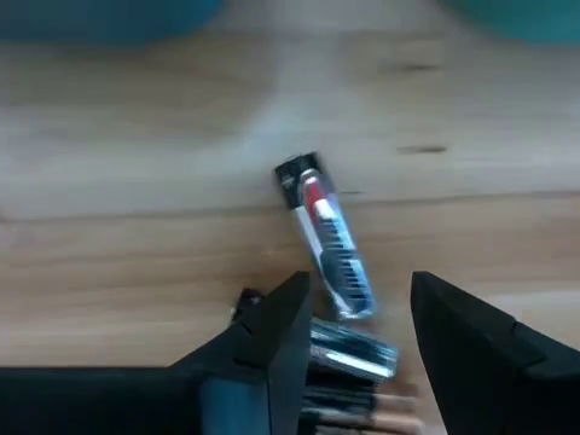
the silvery battery @ column 330, row 238 camera range = 4 in.
distance between the spot at pixel column 152, row 230 and the spot at pixel column 499, row 235 = 4 in.
3D dist the silvery battery @ column 330, row 238 to the spot at pixel column 10, row 110 = 4 in.
depth to the spot at pixel column 10, row 110 = 5 in.
range the spot at pixel column 578, row 191 to the spot at pixel column 58, row 197 = 7 in.
